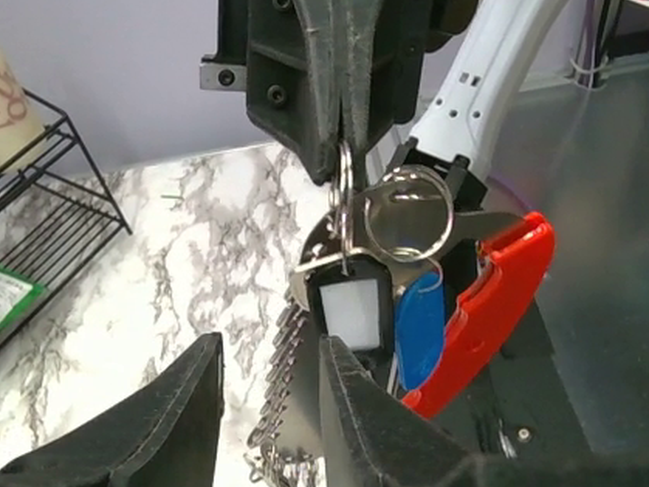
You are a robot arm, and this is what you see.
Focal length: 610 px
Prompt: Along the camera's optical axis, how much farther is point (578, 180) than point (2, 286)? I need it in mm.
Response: 115 mm

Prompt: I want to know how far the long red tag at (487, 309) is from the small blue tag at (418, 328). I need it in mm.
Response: 23 mm

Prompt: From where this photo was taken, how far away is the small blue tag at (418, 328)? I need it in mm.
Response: 170 mm

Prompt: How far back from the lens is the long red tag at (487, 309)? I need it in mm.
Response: 179 mm

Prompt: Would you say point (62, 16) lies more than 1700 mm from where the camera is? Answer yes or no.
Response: No

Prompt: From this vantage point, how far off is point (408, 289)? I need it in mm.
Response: 159 mm

